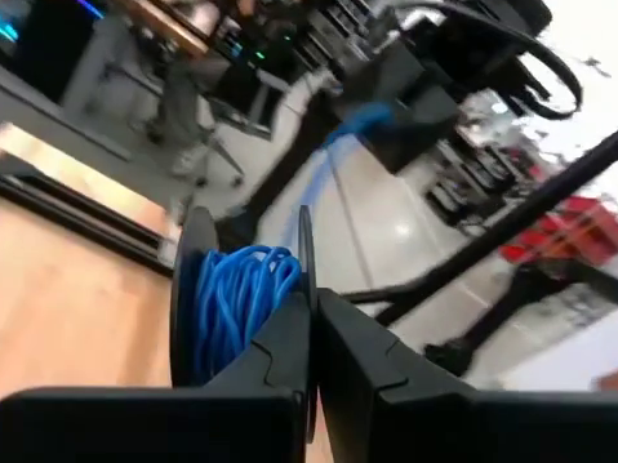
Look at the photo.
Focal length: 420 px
<question>Lateral offset, tool tip to the spool seen at (235, 305)?</question>
<answer>2.1 cm to the left.</answer>
<question>Measured only along the gripper's pointing direction, how far away from the fingertips is the spool seen at (235, 305)?</question>
<answer>0.7 cm.</answer>
